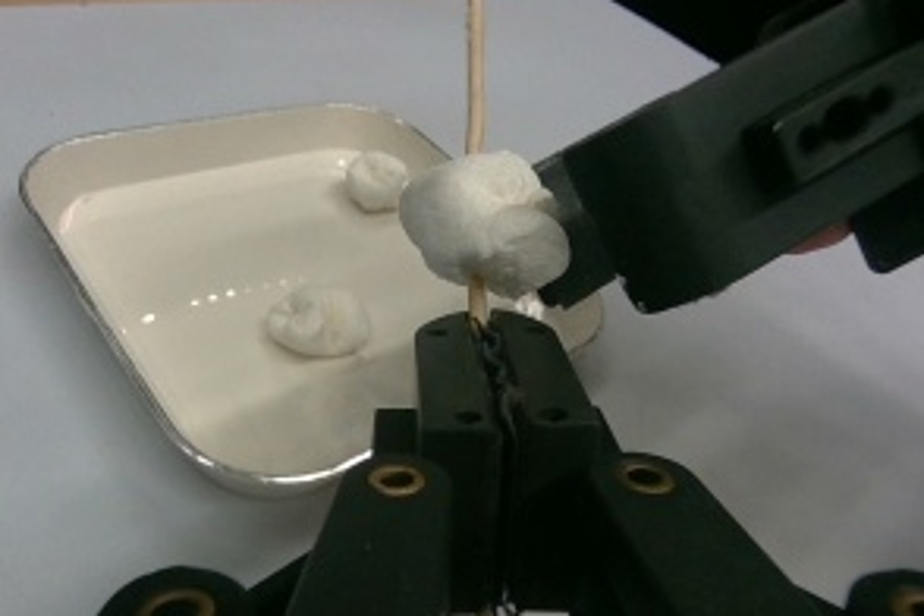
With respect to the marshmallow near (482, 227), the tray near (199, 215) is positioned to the left in the frame.
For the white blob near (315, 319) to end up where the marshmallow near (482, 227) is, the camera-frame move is 3.9 cm to the right, 0.9 cm up and 9.8 cm back.
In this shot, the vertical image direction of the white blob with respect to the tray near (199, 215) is down.
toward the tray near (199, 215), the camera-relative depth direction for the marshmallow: farther
